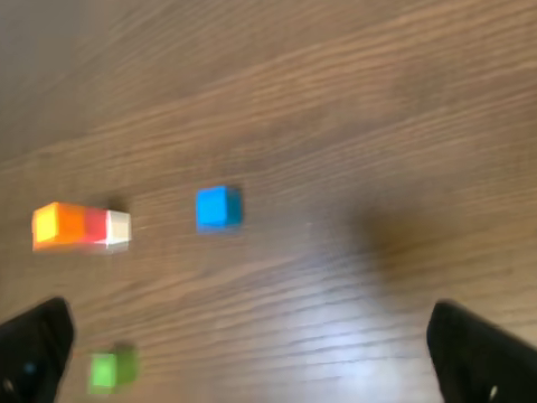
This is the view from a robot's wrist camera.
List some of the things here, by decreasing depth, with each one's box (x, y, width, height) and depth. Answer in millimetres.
green cube: [90, 347, 48, 47], 308 mm
orange cube: [32, 203, 54, 47], 281 mm
blue cube: [197, 186, 46, 46], 275 mm

